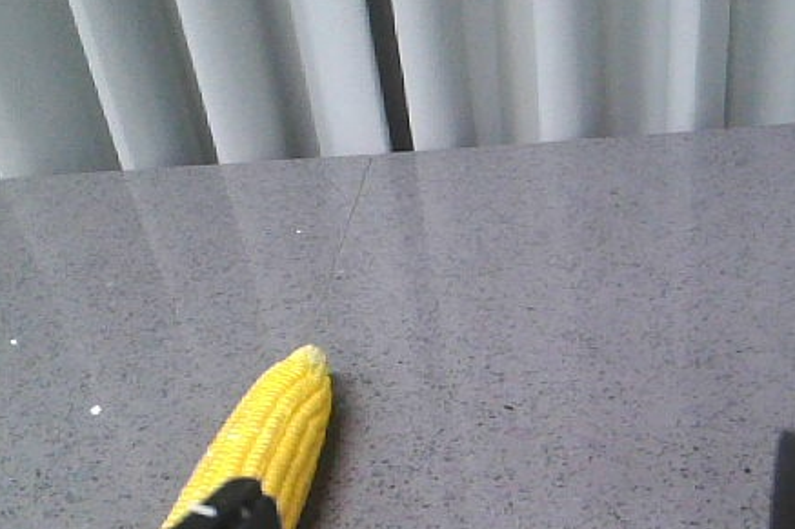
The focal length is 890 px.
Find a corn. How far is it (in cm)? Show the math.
Position in the image: (270, 442)
Opposite edges: (221, 431), (310, 483)
Size in the image = √((310 - 221)² + (483 - 431)²) = 103 px
Real size ≈ 4.7 cm
Distance = focal length · real size / size in the image = 890 · 4.7 / 103 = 40.6 cm
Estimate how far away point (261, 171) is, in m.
0.773
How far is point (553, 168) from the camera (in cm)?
73.7
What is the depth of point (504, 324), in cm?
54.7
